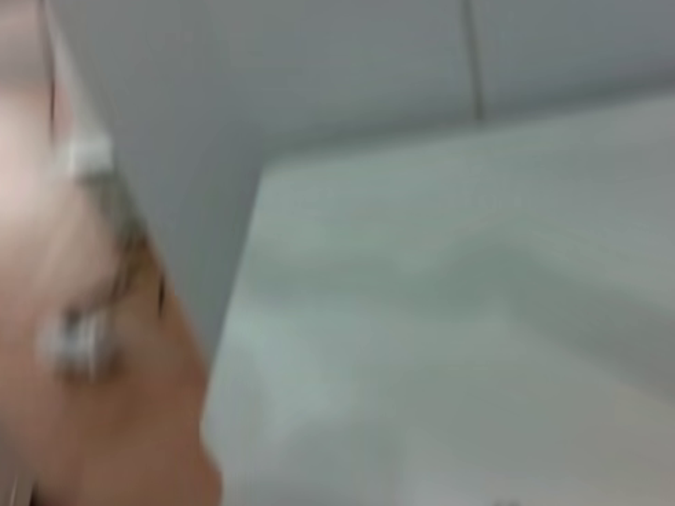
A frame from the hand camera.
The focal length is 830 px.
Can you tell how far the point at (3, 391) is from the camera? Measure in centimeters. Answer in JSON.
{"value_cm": 160}
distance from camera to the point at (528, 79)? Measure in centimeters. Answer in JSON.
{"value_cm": 81}
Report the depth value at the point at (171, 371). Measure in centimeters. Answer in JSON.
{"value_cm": 156}
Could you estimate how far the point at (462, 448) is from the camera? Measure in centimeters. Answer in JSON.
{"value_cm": 46}
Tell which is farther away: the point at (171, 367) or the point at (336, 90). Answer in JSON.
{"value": "point at (171, 367)"}
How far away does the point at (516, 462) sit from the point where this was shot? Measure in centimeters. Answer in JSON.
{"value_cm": 45}
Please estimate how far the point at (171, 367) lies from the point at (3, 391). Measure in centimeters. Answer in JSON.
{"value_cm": 32}
